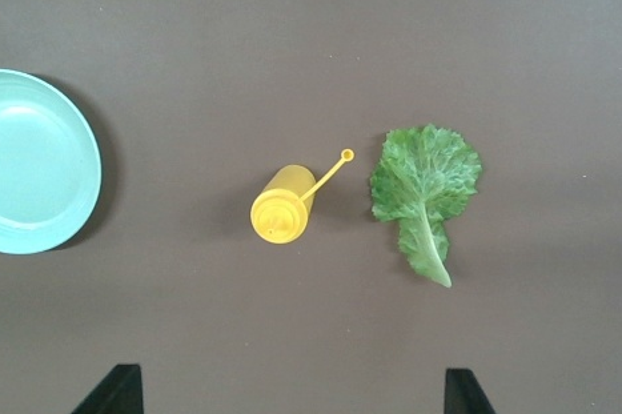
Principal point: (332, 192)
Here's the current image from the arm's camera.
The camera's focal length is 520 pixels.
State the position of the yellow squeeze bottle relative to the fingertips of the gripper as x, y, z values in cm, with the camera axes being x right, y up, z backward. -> (-3.1, 4.3, -25.5)
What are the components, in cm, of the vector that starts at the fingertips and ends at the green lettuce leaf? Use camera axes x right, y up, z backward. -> (10.9, 7.7, -38.0)
